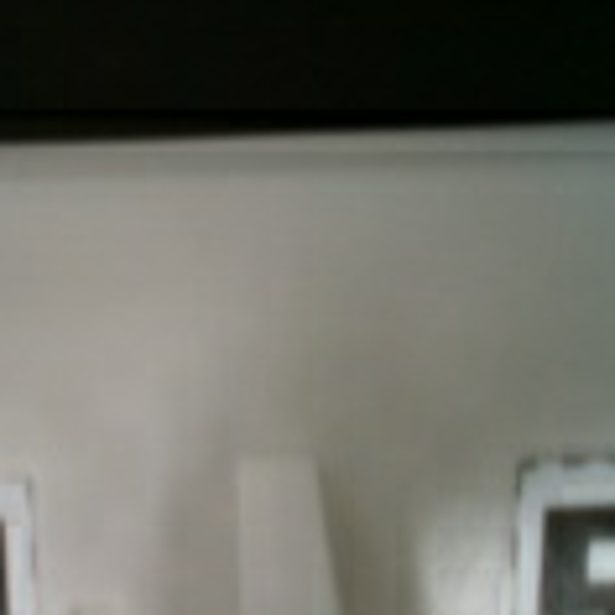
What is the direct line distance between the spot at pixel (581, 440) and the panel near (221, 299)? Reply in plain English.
Straight line: 46 mm.

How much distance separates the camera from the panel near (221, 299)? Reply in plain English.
That's 100 mm.

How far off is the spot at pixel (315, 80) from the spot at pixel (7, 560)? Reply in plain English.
Approximately 52 mm.

